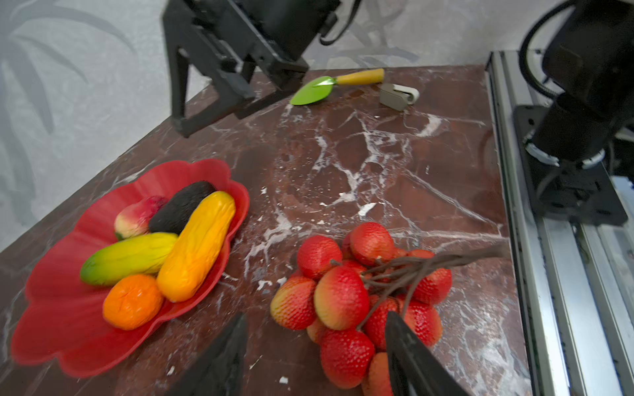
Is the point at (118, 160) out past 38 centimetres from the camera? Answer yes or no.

yes

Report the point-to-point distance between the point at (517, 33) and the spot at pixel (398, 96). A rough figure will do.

30 centimetres

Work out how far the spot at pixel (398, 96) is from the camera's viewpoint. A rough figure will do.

40 centimetres

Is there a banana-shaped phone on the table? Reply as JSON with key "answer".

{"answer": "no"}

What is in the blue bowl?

The bowl is red; it holds fruit and vegetables.

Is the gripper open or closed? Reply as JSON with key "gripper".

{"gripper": "open"}

